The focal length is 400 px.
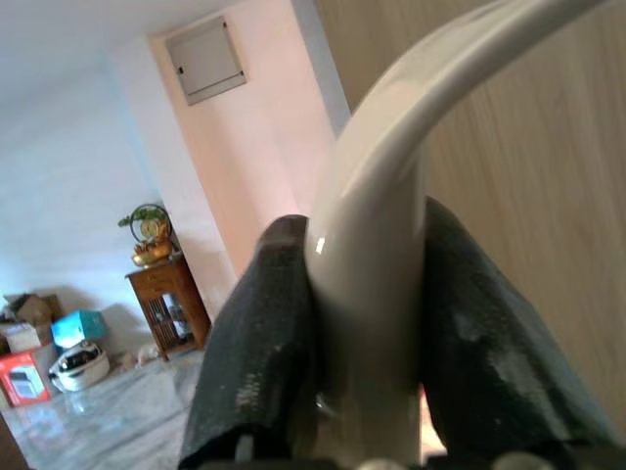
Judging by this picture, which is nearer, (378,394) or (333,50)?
(378,394)

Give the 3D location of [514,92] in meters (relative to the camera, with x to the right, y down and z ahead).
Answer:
(0.332, -0.222, 0.637)

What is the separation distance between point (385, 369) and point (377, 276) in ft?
0.061

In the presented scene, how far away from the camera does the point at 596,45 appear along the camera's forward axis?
600mm

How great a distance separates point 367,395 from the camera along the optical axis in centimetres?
7.0

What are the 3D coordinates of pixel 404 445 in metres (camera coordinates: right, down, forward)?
(0.018, 0.042, 0.076)

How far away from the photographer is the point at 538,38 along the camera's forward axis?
0.083 m

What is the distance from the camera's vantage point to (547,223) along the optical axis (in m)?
0.671

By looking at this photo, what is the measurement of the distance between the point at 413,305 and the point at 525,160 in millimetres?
695

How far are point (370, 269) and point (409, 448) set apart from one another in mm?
41

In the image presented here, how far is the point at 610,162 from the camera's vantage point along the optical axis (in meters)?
0.628

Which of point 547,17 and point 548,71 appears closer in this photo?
point 547,17

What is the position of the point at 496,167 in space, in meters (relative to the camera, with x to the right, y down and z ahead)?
(0.318, -0.104, 0.668)

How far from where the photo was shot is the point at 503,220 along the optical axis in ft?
2.251

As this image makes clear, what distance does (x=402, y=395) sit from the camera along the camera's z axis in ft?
0.235

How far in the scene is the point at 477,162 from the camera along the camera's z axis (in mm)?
673

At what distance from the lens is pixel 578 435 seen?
0.210 ft

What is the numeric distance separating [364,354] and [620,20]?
76.8 centimetres

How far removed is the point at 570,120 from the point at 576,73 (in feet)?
0.232

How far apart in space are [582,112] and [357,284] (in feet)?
2.395

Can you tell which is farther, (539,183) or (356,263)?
(539,183)
